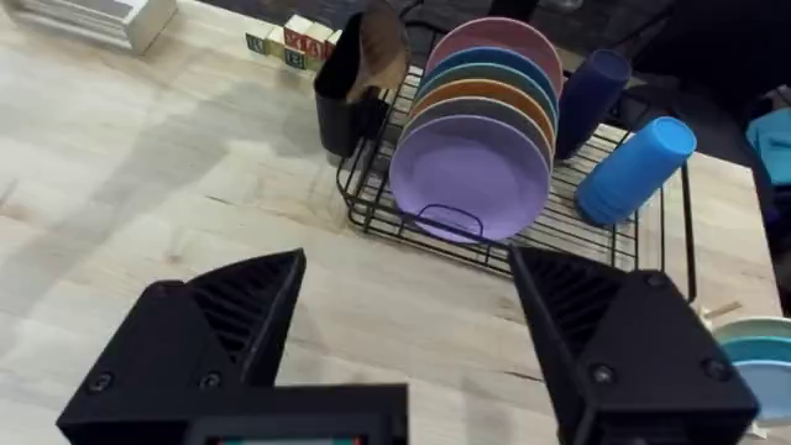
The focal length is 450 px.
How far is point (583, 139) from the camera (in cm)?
59.7
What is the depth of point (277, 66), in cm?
65.5
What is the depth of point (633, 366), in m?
0.126
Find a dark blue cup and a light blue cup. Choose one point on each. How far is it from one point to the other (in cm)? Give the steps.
Dark blue cup: at (601, 85), depth ≈ 52.5 cm
Light blue cup: at (632, 167), depth ≈ 51.5 cm
Offset across the image ≈ 10.1 cm
Depth offset = 52.5 - 51.5 = 1.0 cm
Total distance = √(offset across the image² + depth offset²) = √(10.1² + 1.0²) = 10.1 cm
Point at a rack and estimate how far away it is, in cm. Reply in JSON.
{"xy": [370, 213], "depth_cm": 54.2}
